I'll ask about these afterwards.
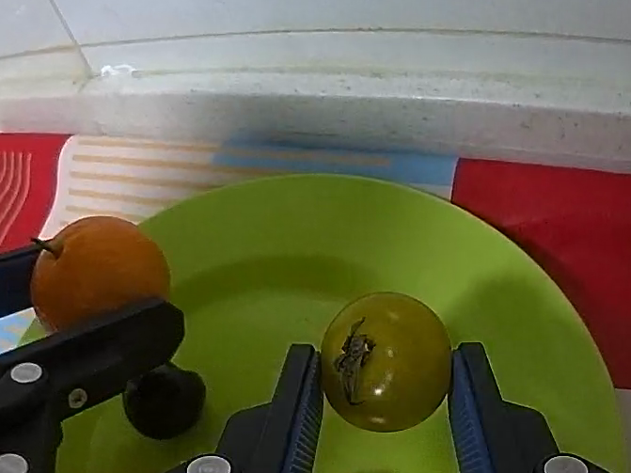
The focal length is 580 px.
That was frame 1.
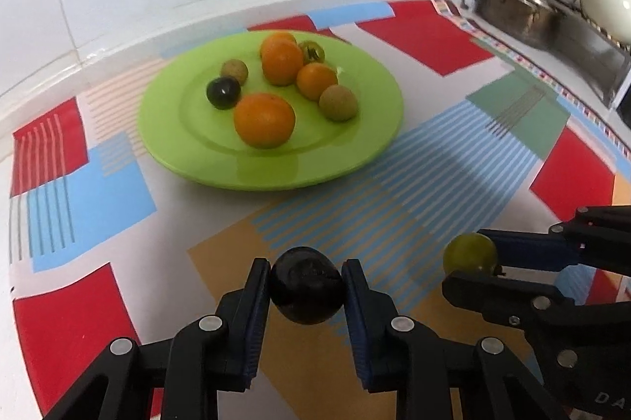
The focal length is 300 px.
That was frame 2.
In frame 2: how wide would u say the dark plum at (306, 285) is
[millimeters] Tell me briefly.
It measures about 27 mm.
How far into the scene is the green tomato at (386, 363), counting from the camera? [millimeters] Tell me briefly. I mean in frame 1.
Somewhere near 105 mm.
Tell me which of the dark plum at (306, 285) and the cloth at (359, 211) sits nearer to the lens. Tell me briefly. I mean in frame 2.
Looks like the dark plum.
